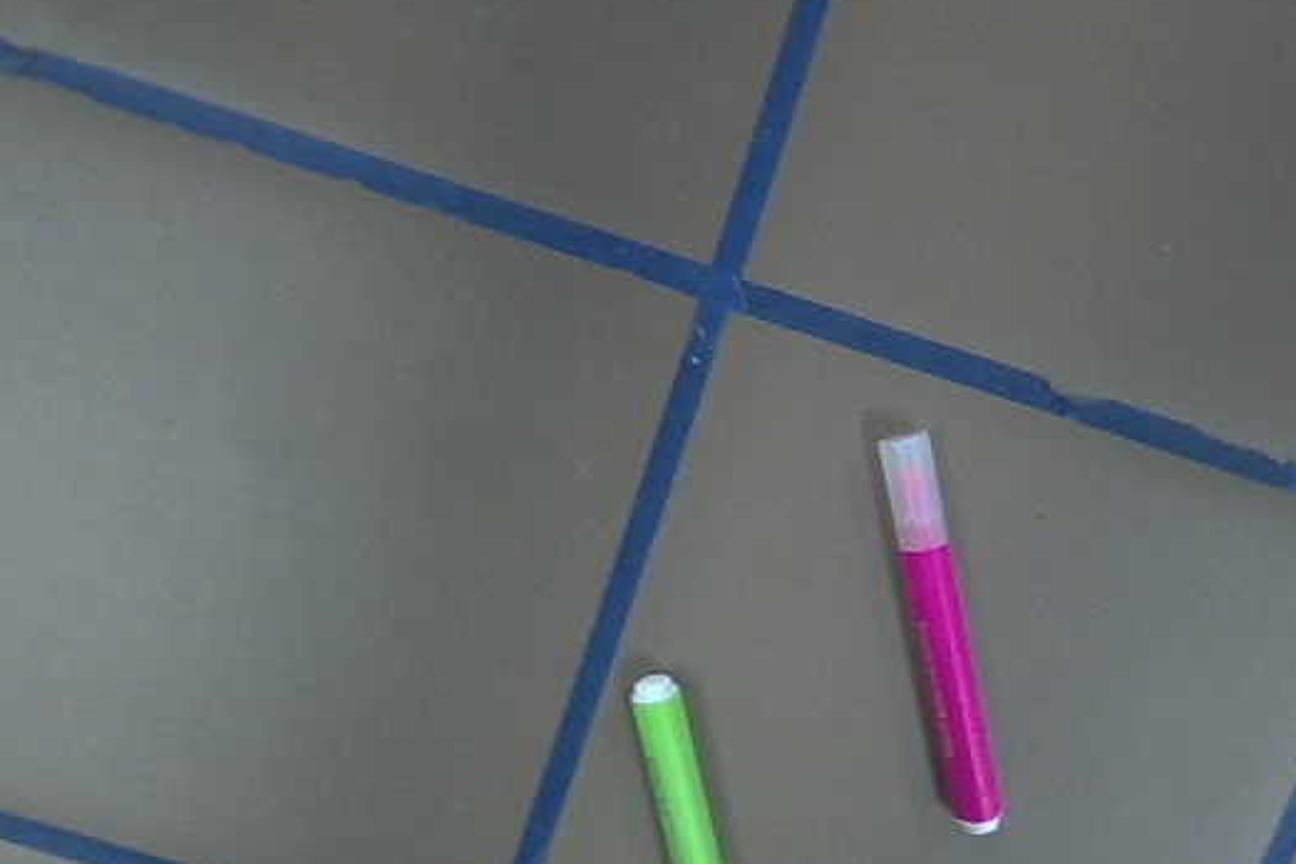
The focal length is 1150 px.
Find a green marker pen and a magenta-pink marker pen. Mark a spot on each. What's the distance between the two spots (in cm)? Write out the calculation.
Green marker pen: pixel (659, 701), depth ≈ 36.0 cm
Magenta-pink marker pen: pixel (962, 746), depth ≈ 36.2 cm
Offset across the image ≈ 9.6 cm
Depth offset = 36.2 − 36.0 = 0.2 cm
Straight-line distance = √(offset across the image² + depth offset²) = √(9.6² + 0.2²) = 9.6 cm
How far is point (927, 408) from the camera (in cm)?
35.7
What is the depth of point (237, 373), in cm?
35.6
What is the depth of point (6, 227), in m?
0.348
